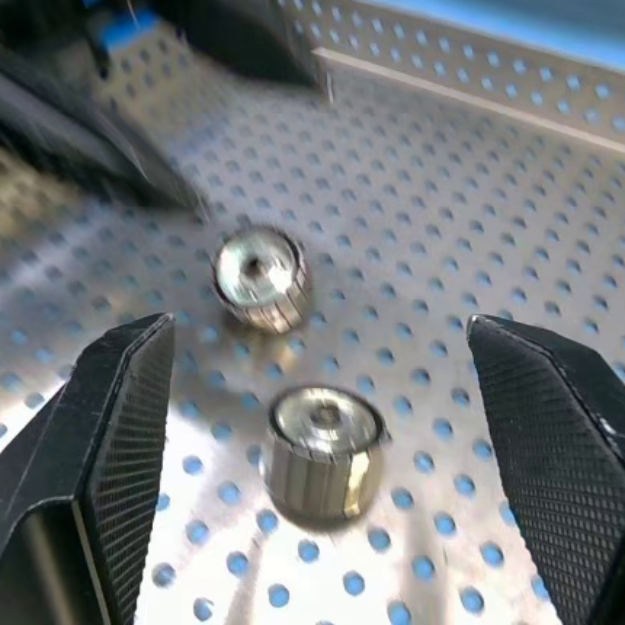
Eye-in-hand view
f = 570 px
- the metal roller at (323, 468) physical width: 3.4 cm
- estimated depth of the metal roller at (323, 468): 16.6 cm
